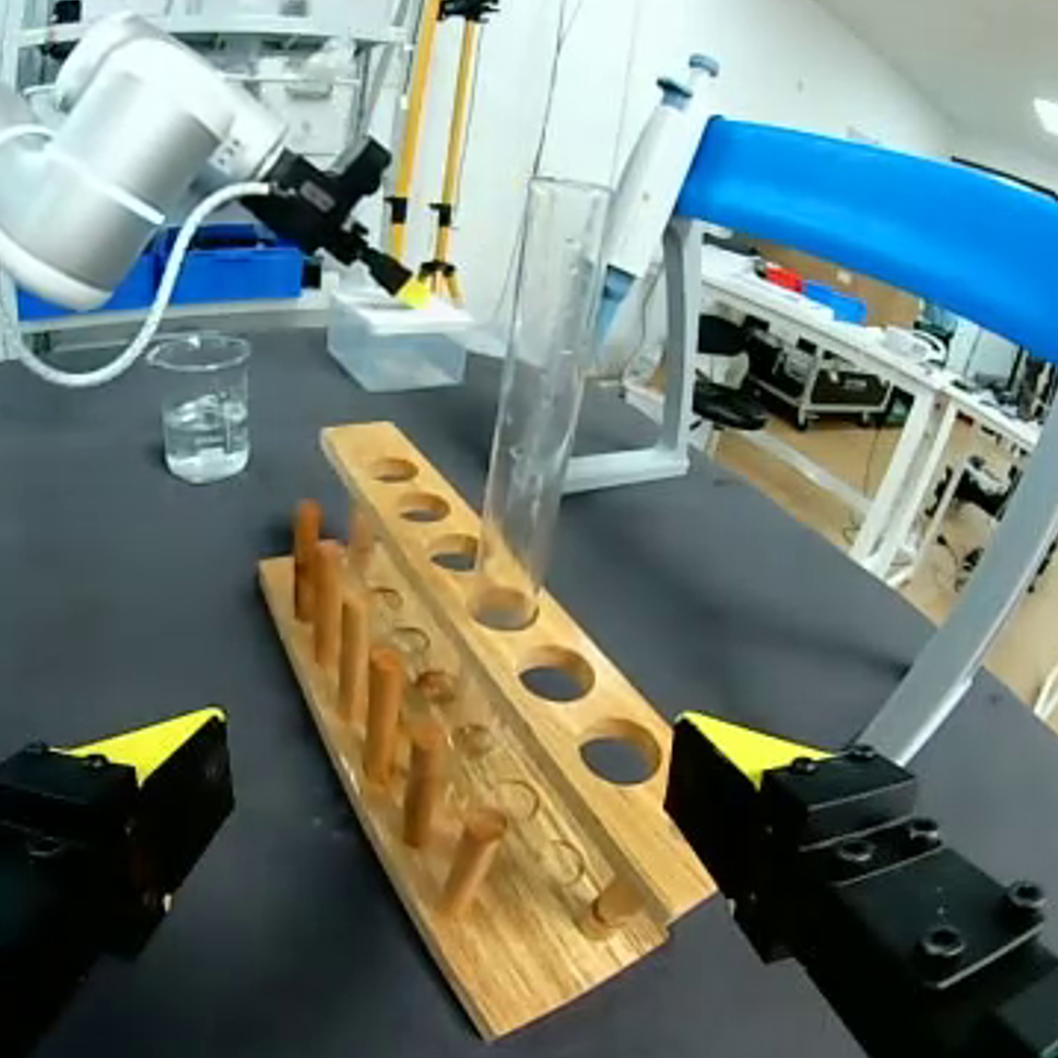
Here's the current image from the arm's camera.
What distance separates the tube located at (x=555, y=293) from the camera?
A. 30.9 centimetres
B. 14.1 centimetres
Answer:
B
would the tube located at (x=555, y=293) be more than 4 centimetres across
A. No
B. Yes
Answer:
A
